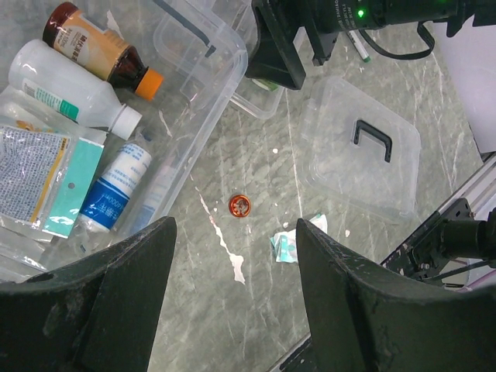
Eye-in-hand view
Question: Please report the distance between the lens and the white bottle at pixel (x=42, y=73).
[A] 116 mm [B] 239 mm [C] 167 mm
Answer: [B] 239 mm

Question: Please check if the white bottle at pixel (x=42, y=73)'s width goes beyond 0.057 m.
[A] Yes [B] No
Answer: [B] No

